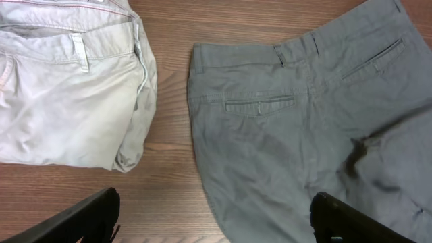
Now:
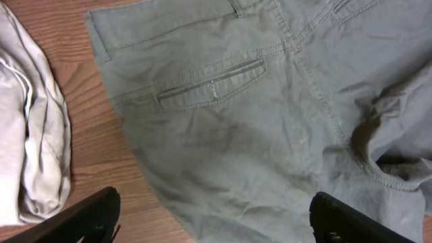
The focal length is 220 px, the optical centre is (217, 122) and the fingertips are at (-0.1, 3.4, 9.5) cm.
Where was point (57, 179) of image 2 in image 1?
[141, 143]
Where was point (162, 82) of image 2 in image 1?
[229, 94]
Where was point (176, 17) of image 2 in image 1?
[247, 58]
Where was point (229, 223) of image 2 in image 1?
[249, 210]
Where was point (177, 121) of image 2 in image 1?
[233, 121]
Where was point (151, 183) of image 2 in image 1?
[200, 165]
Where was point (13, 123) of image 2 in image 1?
[132, 96]
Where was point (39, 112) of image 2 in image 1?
[145, 95]
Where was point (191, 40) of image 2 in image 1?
[253, 73]
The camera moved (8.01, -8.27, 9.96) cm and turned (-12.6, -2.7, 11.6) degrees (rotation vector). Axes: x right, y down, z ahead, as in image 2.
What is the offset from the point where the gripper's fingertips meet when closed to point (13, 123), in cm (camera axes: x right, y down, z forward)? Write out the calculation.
Match in image 1: (132, 96)
Lens distortion: small
Corrected for the turn = (132, 96) rotated by (12.6, 2.7, -11.6) degrees = (132, 64)
Parallax in x = 132 - 13 = 119 px
Pixels from centre = 132 - 217 = -85 px
Depth = (focal length · move right - pixels from centre · move ahead) / parallax = (220 · 8.01 - (-85) · 9.96) / 119 = (1762.2 - (-846.6)) / 119 = 2608.8 / 119 = 21.9 cm
Right of the camera ≈ -20.5 cm
Down from the camera ≈ 0.1 cm
Offset = (right, down, depth) - fingertips = (-20.5, 0.1, 21.9) - (-0.1, 3.4, 9.5) = (-20.4, -3.3, 12.4) cm
Between the fingers? no
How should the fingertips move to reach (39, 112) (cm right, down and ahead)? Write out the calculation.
Match in image 1: (145, 95)
Lens distortion: small
Corrected for the turn = (145, 95) rotated by (12.6, 2.7, -11.6) degrees = (144, 60)
Parallax in x = 144 - 39 = 105 px
Pixels from centre = 144 - 217 = -73 px
Depth = (focal length · move right - pixels from centre · move ahead) / parallax = (220 · 8.01 - (-73) · 9.96) / 105 = (1762.2 - (-727.08)) / 105 = 2489.28 / 105 = 23.7 cm
Right of the camera ≈ -19.4 cm
Down from the camera ≈ -1.1 cm
Offset = (right, down, depth) - fingertips = (-19.4, -1.1, 23.7) - (-0.1, 3.4, 9.5) = (-19.3, -4.5, 14.2) cm
Between the fingers? no
